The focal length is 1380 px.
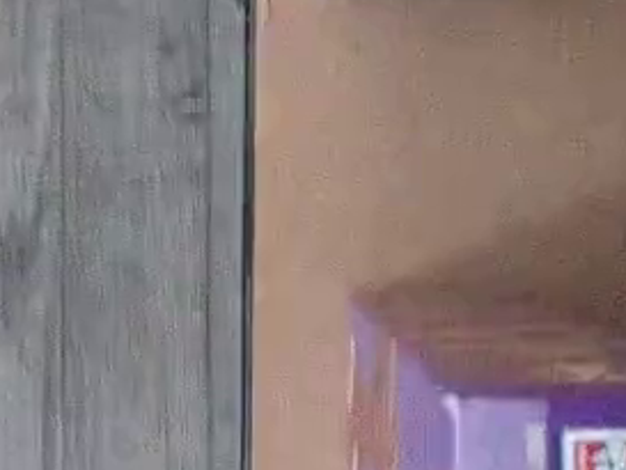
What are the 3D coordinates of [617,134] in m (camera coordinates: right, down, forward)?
(0.085, -0.028, 0.383)

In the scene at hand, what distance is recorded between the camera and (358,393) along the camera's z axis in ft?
1.073

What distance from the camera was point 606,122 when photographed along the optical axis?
38.3 cm

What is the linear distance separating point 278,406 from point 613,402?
0.209m

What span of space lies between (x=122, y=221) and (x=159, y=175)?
0.75 inches

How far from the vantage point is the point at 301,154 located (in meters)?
0.382

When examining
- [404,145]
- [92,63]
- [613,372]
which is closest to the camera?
[613,372]

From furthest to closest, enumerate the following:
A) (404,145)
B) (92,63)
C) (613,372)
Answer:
(92,63), (404,145), (613,372)

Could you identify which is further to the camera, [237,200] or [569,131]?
[237,200]

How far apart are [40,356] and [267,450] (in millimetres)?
102

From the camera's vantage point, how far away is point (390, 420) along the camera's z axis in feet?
0.840

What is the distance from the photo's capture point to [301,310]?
38.2 centimetres

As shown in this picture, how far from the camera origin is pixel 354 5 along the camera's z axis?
381 millimetres

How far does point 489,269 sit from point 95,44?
15.3 cm

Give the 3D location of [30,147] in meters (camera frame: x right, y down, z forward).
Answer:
(-0.091, -0.028, 0.447)

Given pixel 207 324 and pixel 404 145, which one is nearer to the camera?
pixel 404 145

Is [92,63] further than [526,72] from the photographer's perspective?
Yes

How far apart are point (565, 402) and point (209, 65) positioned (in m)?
0.287

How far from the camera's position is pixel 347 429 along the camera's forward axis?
384mm

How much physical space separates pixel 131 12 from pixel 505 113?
135 millimetres

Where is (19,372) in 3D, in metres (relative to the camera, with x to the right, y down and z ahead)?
(-0.095, 0.045, 0.448)

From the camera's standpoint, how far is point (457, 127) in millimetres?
382

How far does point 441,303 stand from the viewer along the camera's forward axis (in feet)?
1.135
